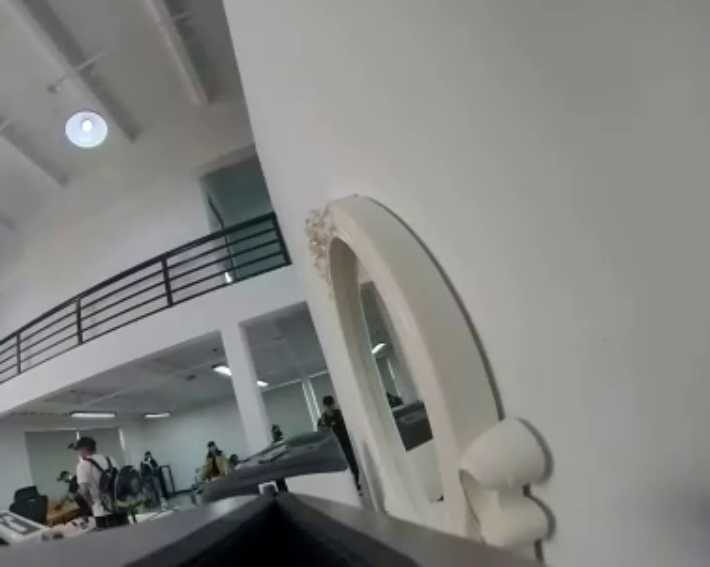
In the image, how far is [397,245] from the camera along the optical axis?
0.235 metres

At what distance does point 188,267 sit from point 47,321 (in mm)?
2561

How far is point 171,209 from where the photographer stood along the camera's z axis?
3400 millimetres

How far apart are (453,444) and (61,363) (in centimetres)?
468.4

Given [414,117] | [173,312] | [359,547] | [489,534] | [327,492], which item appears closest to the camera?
[359,547]

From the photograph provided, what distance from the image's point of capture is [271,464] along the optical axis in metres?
0.914

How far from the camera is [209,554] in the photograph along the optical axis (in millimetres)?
44

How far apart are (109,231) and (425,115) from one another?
4637mm

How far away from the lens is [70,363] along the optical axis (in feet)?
8.075

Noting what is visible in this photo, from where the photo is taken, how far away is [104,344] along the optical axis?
8.558 ft

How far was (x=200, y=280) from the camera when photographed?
3046 millimetres

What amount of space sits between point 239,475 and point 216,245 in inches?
117.14

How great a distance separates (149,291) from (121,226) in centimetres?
122.5

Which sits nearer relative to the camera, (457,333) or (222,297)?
(457,333)

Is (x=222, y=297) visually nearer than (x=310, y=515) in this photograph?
No

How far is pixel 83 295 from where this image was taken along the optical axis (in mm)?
2838

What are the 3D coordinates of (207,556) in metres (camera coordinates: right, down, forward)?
(-0.033, 0.068, 0.043)

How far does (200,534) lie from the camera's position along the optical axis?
0.159 ft

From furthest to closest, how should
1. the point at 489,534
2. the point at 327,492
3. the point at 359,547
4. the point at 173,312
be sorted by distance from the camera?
the point at 173,312 > the point at 327,492 > the point at 489,534 > the point at 359,547

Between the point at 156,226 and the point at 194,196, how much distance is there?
0.661 metres

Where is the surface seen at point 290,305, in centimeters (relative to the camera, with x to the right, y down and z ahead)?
(-66.2, 21.2, 290.9)

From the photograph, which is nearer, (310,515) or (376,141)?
(310,515)

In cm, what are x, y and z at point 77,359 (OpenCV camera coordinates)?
(-358.2, 82.1, 249.6)
